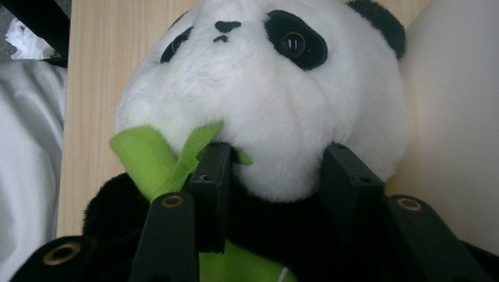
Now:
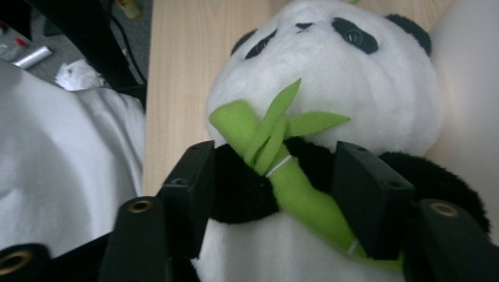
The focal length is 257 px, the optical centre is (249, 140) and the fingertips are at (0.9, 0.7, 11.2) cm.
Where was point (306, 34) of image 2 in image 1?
[222, 48]
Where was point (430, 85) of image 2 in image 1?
[388, 108]
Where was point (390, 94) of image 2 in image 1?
[326, 130]
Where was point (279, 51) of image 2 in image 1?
[186, 74]
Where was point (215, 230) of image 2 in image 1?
out of view
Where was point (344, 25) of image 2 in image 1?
[283, 23]
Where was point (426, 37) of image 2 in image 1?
[400, 32]
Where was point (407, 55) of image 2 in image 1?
[363, 70]
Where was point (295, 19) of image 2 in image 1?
[215, 16]
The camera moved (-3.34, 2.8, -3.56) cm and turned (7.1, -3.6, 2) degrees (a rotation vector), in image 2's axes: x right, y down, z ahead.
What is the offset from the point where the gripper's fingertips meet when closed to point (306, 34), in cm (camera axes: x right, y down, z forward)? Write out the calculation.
Match in image 1: (222, 48)
Lens distortion: small
With the camera's turn undone = (222, 48) rotated by (-7.1, 3.6, -2) degrees = (236, 84)
Shift in x = 236 - 306 = -70 px
Pixels from centre = 236 - 249 = -13 px
Depth = (focal length · move right - pixels from centre · move ahead) / shift = (257 · (-3.34) - (-13) · (-3.56)) / (-70) = (-858.38 - 46.28) / (-70) = -904.66 / (-70) = 12.9 cm
Right of the camera = (x - centre x) · depth / focal length = (306 - 249) · 12.9 / 257 = 2.9 cm
Down from the camera = (y - centre y) · depth / focal length = (34 - 140) · 12.9 / 257 = -5.3 cm
Offset = (right, down, depth) - fingertips = (2.9, -5.3, 12.9) - (0.9, 0.7, 11.2) = (2.0, -6.0, 1.7) cm
Between the fingers? no
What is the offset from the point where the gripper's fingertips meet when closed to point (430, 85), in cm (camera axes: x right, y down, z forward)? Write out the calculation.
Match in image 1: (388, 108)
Lens distortion: small
With the camera's turn undone = (388, 108) rotated by (-7.1, 3.6, -2) degrees = (408, 134)
Shift in y = 134 - 85 = 49 px
Pixels from centre = 134 - 140 = -6 px
Depth = (focal length · move down - pixels from centre · move ahead) / shift = (257 · 2.8 - (-6) · (-3.56)) / 49 = (719.6 - 21.36) / 49 = 698.24 / 49 = 14.2 cm
Right of the camera = (x - centre x) · depth / focal length = (430 - 249) · 14.2 / 257 = 10.0 cm
Down from the camera = (y - centre y) · depth / focal length = (85 - 140) · 14.2 / 257 = -3.0 cm
Offset = (right, down, depth) - fingertips = (10.0, -3.0, 14.2) - (0.9, 0.7, 11.2) = (9.1, -3.7, 3.0) cm
Between the fingers? no
